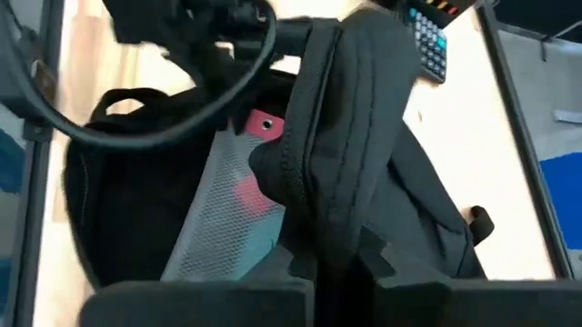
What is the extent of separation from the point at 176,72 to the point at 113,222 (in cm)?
19.2

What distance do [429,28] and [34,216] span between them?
628 millimetres

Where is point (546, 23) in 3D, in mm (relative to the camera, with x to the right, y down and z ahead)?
(1980, -1114, 2275)

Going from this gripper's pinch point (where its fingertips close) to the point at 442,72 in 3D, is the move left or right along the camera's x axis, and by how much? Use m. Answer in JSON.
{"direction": "right", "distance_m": 0.253}

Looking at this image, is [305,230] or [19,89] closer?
[305,230]

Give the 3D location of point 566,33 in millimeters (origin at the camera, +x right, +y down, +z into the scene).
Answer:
(2252, -1096, 2410)

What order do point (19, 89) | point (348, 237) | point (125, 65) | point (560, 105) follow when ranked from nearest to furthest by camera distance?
point (348, 237), point (19, 89), point (125, 65), point (560, 105)

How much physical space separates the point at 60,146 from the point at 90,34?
139 millimetres

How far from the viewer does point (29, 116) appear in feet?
0.93

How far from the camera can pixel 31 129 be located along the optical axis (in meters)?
0.29

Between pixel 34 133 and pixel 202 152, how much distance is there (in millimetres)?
166

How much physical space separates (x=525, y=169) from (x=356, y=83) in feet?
2.06

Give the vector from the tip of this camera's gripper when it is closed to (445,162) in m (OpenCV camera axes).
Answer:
(0.243, -0.025, 0.378)

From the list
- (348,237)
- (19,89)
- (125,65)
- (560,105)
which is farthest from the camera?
(560,105)

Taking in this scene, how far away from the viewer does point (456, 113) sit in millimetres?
527

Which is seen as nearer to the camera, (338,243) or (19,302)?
(338,243)

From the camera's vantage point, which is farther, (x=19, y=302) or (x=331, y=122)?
(x=19, y=302)

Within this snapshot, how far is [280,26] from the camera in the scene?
191 millimetres

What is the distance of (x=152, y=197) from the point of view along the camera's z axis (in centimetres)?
30.1

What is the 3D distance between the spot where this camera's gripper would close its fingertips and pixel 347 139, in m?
0.04

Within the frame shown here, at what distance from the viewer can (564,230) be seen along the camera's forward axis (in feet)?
4.20

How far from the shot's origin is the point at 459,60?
57.2 centimetres

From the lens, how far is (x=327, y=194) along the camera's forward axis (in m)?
0.08

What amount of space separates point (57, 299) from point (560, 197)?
1.75 m

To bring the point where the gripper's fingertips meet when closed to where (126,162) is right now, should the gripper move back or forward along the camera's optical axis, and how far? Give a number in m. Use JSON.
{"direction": "forward", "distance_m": 0.191}

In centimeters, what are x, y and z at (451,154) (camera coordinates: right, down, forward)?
(26.9, -1.9, 49.6)

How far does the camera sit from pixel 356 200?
0.08m
